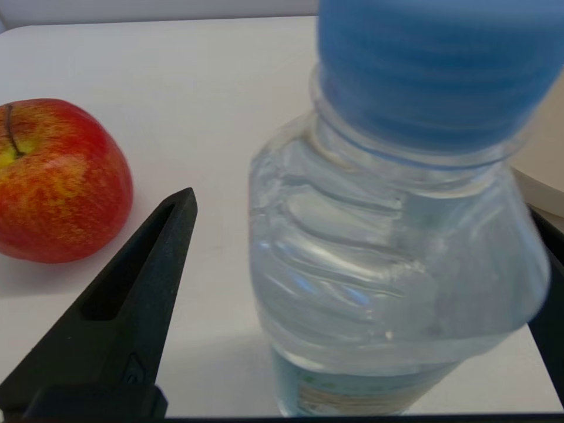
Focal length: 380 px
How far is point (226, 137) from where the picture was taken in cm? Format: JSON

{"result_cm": 28.9}

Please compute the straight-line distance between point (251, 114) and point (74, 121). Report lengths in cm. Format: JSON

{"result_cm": 13.9}

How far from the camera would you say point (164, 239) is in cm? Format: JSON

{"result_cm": 9.7}

